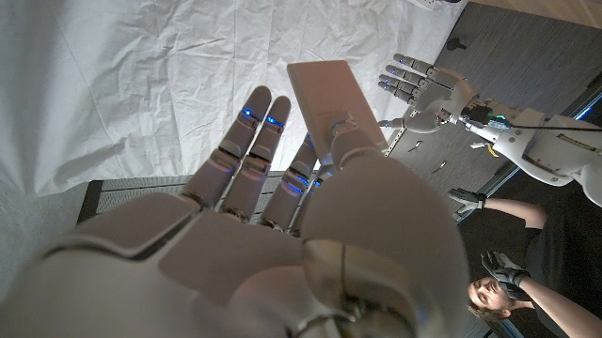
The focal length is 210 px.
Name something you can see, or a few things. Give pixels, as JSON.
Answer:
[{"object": "calculator", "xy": [324, 89]}]

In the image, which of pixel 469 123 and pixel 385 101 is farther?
pixel 385 101

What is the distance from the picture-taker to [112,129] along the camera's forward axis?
0.69 metres

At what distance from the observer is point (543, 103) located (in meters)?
1.42

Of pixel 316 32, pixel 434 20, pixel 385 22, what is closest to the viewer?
pixel 316 32

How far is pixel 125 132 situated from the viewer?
0.71m

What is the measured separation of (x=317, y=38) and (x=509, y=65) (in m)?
1.68

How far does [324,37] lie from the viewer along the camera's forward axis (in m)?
0.77

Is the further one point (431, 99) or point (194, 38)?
point (194, 38)

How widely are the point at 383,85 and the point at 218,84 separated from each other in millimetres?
537

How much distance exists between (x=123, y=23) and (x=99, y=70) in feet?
0.48

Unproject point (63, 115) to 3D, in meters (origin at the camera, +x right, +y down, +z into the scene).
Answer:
(-0.688, -0.161, 0.615)

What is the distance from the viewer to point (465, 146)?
1780 millimetres

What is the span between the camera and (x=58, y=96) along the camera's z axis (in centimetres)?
57.9

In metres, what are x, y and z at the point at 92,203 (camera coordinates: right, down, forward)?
(-1.421, 0.188, 1.451)

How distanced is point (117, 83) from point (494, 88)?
7.587 feet

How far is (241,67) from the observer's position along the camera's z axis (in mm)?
720

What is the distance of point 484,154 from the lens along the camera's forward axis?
1.66m
